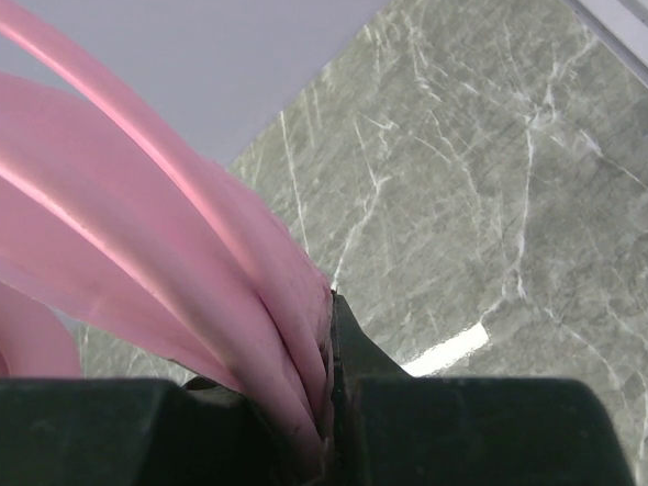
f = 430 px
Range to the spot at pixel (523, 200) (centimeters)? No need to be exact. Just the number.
41
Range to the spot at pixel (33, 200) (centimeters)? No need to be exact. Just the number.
7
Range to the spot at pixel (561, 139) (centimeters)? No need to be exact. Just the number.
40
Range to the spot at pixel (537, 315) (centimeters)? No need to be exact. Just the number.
39
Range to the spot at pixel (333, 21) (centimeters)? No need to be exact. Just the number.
54
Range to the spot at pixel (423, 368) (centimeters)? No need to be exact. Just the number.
45
